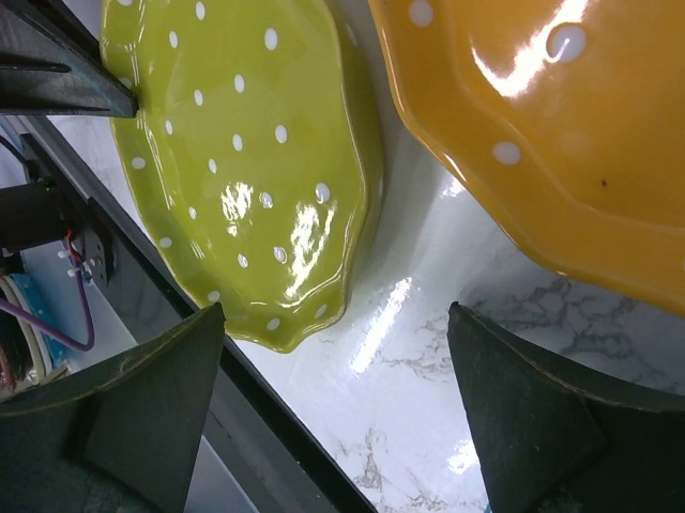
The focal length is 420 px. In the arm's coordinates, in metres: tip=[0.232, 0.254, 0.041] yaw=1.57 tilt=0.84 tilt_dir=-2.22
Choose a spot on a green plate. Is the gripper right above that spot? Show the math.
Green plate: pixel (246, 161)
Spot straight below the gripper: (387, 284)
Offset right in the picture: about -0.074 m
Offset up in the picture: about 0.043 m
Picture right, in the arm's axes = (cos(yaw), sin(yaw)) = (cos(1.57), sin(1.57)) = (0.001, 1.000)
Picture up, in the arm's axes = (-sin(yaw), cos(yaw)) = (-1.000, 0.001)
Move = offset right * picture right + offset up * picture up = -0.074 * (0.001, 1.000) + 0.043 * (-1.000, 0.001) = (-0.043, -0.074) m
Target = tip + move = (0.232, 0.254) + (-0.043, -0.074) = (0.189, 0.180) m
Length of the move = sqrt((-0.043)^2 + (-0.074)^2) = 0.086 m
Lined up (within 0.02 m)? 0.086 >= 0.02, so no
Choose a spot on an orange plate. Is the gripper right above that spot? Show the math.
Orange plate: pixel (557, 139)
Spot straight below the gripper: (387, 284)
Offset right in the picture: about 0.057 m
Offset up in the picture: about 0.064 m
Picture right, in the arm's axes = (cos(yaw), sin(yaw)) = (cos(1.57), sin(1.57)) = (0.001, 1.000)
Picture up, in the arm's axes = (-sin(yaw), cos(yaw)) = (-1.000, 0.001)
Move = offset right * picture right + offset up * picture up = 0.057 * (0.001, 1.000) + 0.064 * (-1.000, 0.001) = (-0.064, 0.057) m
Target = tip + move = (0.232, 0.254) + (-0.064, 0.057) = (0.168, 0.311) m
Length of the move = sqrt((-0.064)^2 + 0.057^2) = 0.086 m
Lined up (within 0.02 m)? 0.086 >= 0.02, so no
